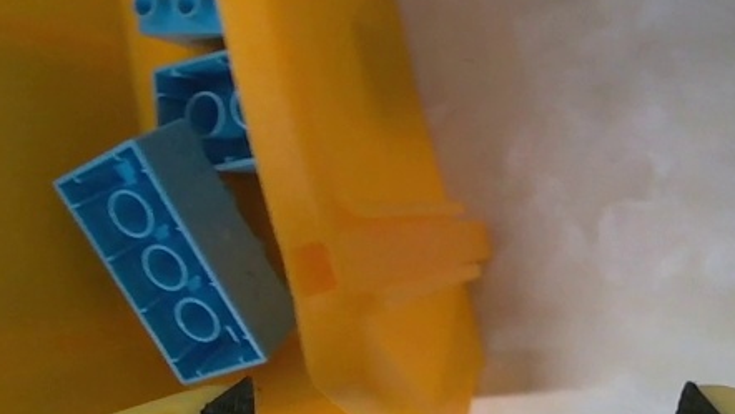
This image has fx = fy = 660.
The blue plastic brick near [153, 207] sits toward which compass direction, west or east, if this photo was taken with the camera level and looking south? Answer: east
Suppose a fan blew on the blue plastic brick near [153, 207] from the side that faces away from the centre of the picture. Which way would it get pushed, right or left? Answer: right
